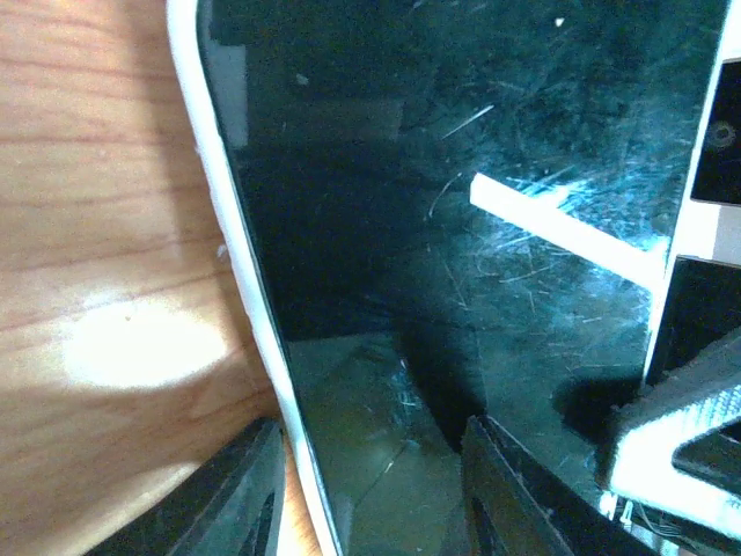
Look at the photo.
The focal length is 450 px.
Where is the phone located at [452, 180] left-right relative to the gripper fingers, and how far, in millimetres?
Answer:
right 12 millimetres
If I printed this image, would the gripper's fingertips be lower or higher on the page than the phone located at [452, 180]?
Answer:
lower
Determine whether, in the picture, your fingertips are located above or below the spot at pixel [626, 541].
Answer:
above
